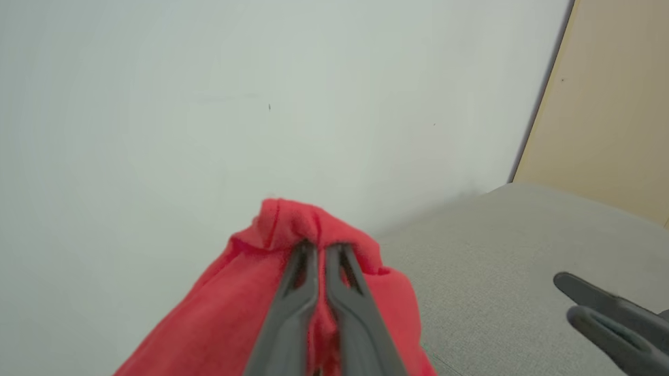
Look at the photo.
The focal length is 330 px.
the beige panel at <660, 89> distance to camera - 49.9 inches
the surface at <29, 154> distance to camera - 13.1 inches
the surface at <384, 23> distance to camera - 26.7 inches
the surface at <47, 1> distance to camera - 12.3 inches
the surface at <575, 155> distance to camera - 58.6 inches
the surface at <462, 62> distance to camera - 37.1 inches
